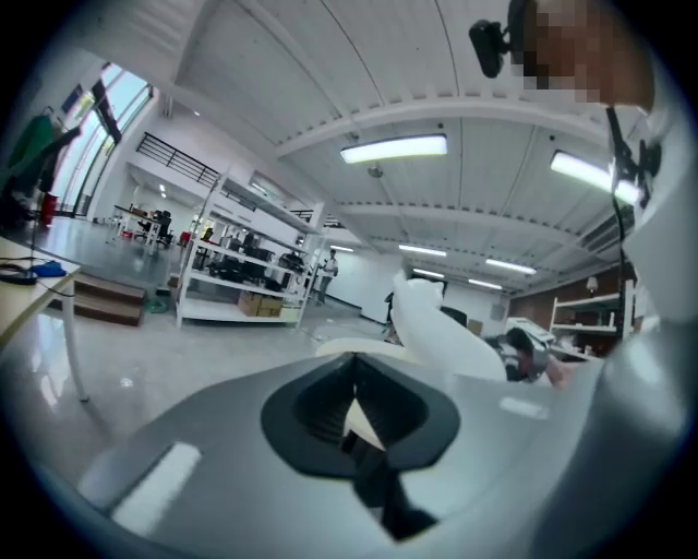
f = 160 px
From the lens, point x=278, y=292 is about 257 cm away.
Point x=478, y=159 appears at a camera distance of 142 cm.
Point x=254, y=138 sits 188 cm from the camera.
In the depth comparison of point x=371, y=278 and point x=358, y=177, the closer one is point x=358, y=177.
Between point x=478, y=159 and point x=254, y=138, the distance is 313 cm.
